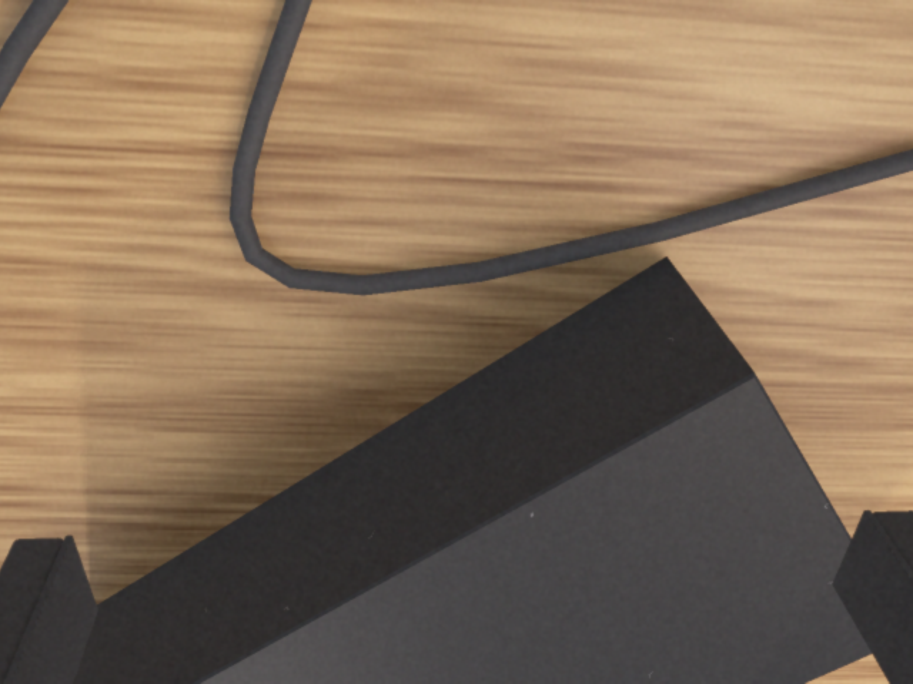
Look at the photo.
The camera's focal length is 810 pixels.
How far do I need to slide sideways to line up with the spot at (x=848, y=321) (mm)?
right by 139 millimetres
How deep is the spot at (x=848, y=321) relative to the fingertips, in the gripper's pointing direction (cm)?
approximately 14.5 centimetres
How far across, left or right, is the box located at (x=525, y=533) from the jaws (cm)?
right by 2.4 centimetres
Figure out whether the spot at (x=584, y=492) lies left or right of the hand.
right
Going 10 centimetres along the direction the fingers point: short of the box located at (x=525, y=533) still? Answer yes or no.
no
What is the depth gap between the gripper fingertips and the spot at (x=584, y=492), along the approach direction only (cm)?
approximately 7.7 centimetres
